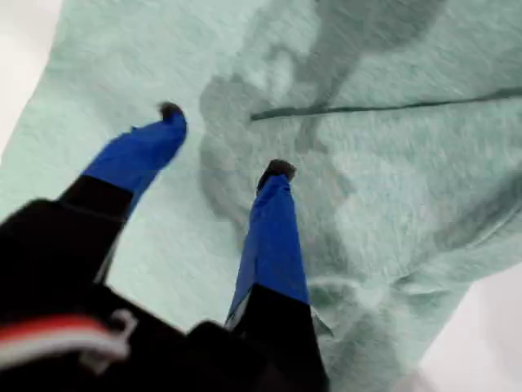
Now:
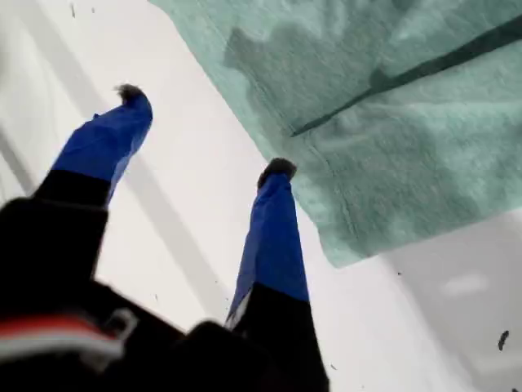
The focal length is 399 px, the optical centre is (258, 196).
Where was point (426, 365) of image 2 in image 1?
out of view
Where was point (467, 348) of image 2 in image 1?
out of view
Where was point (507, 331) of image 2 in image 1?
out of view
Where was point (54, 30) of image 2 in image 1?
out of view
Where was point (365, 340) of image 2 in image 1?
out of view
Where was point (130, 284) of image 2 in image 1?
out of view
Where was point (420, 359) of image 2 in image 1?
out of view
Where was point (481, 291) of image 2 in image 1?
out of view
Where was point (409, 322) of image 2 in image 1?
out of view
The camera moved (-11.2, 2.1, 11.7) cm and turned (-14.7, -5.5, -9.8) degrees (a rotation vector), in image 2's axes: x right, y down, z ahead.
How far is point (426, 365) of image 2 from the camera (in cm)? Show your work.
In image 1: out of view, so can't triangulate
Depth ≈ 21.8 cm
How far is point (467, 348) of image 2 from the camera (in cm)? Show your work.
In image 1: out of view, so can't triangulate
Depth ≈ 19.9 cm
